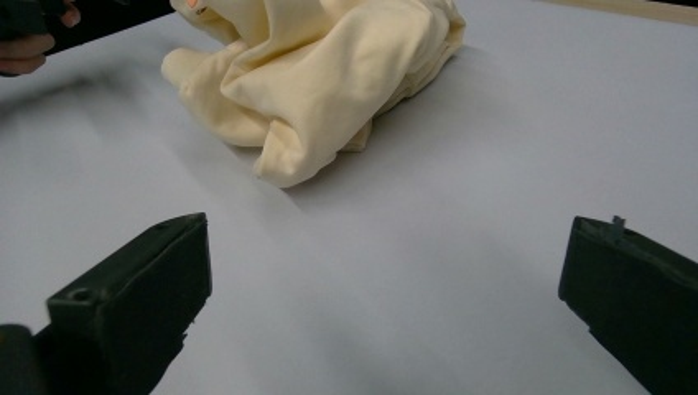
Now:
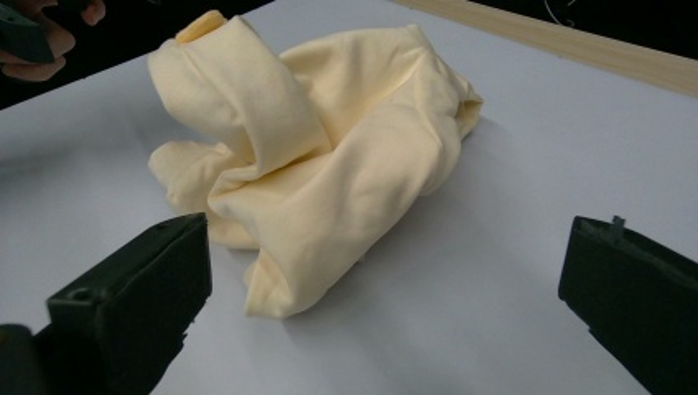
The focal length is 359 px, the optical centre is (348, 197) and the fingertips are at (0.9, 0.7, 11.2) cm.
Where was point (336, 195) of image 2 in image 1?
[341, 57]
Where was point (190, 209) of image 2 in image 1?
[203, 101]
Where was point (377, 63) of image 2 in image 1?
out of view
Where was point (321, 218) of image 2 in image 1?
[329, 75]
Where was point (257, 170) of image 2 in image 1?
[270, 42]
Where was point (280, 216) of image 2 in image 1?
[291, 77]
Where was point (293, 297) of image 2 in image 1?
[305, 151]
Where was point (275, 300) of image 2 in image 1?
[288, 159]
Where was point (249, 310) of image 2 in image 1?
[263, 169]
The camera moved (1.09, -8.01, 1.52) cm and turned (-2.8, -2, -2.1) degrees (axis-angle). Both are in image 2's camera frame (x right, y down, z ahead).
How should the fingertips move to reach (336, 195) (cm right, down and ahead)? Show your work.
Match in image 1: (341, 57)
Lens distortion: small
Corrected for the turn = (341, 57) rotated by (2.8, 2, 2.1) degrees = (359, 36)
Disparity in y = 36 - 195 = -159 px
Pixels from centre = 36 - 197 = -161 px
Depth = (focal length * move down - pixels from centre * move ahead) / disparity = (359 * (-8.01) - (-161) * 1.52) / (-159) = (-2875.59 - (-244.72)) / (-159) = -2630.87 / (-159) = 16.5 cm
Right of the camera = (x - centre x) * depth / focal length = (336 - 348) * 16.5 / 359 = -0.6 cm
Down from the camera = (y - centre y) * depth / focal length = (195 - 197) * 16.5 / 359 = -0.1 cm
Offset = (right, down, depth) - fingertips = (-0.6, -0.1, 16.5) - (0.9, 0.7, 11.2) = (-1.5, -0.8, 5.3) cm
Is that point where the fingertips would close? no
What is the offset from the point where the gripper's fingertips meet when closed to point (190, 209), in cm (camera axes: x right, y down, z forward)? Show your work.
Match in image 1: (203, 101)
Lens distortion: small
Corrected for the turn = (203, 101) rotated by (2.8, 2, 2.1) degrees = (219, 78)
Disparity in y = 78 - 209 = -131 px
Pixels from centre = 78 - 197 = -119 px
Depth = (focal length * move down - pixels from centre * move ahead) / disparity = (359 * (-8.01) - (-119) * 1.52) / (-131) = (-2875.59 - (-180.88)) / (-131) = -2694.71 / (-131) = 20.6 cm
Right of the camera = (x - centre x) * depth / focal length = (190 - 348) * 20.6 / 359 = -9.1 cm
Down from the camera = (y - centre y) * depth / focal length = (209 - 197) * 20.6 / 359 = 0.7 cm
Offset = (right, down, depth) - fingertips = (-9.1, 0.7, 20.6) - (0.9, 0.7, 11.2) = (-10.0, 0.0, 9.4) cm
Is that point where the fingertips would close? no
